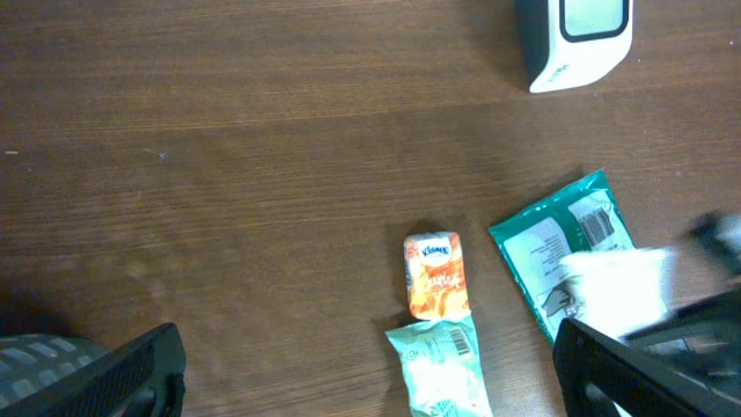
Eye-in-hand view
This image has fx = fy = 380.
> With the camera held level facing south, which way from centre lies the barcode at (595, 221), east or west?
west
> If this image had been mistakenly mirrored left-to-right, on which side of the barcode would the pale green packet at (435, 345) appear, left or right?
right
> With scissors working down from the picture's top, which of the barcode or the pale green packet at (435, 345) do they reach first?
the barcode
